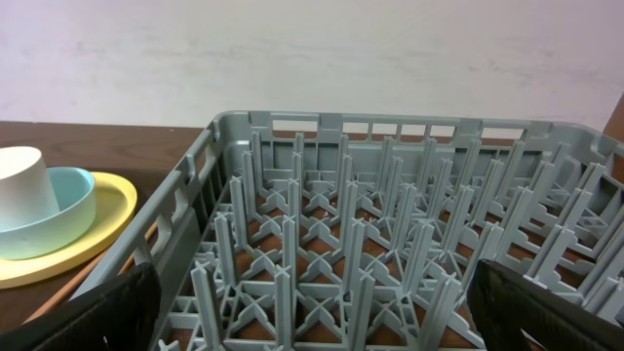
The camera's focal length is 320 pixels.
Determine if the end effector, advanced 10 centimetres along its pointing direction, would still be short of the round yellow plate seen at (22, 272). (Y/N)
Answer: Y
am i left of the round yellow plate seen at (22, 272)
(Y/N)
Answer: N
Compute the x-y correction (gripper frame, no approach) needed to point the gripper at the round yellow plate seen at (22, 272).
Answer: left: 26.3 centimetres / down: 13.0 centimetres
